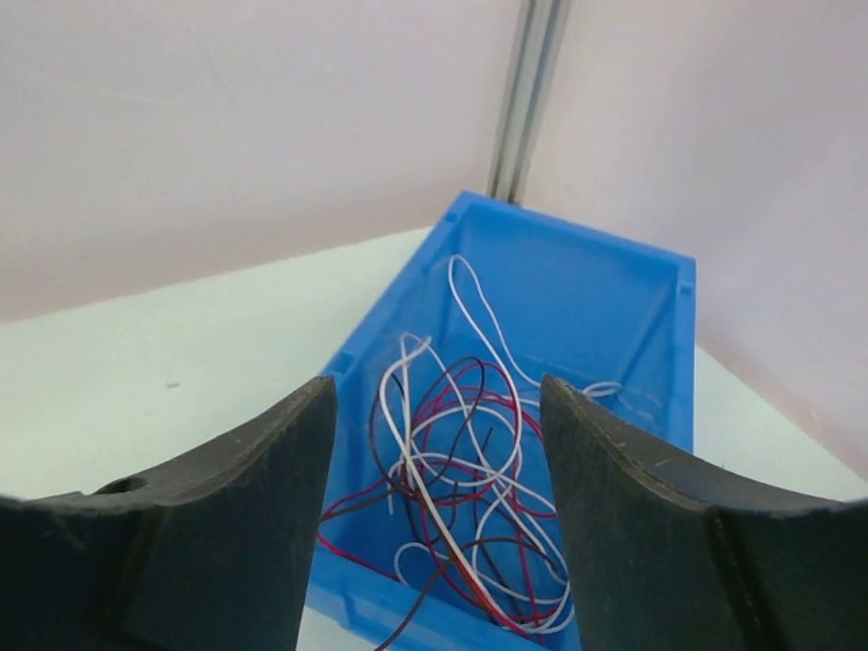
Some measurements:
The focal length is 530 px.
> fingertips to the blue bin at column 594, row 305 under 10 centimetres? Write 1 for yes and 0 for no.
0
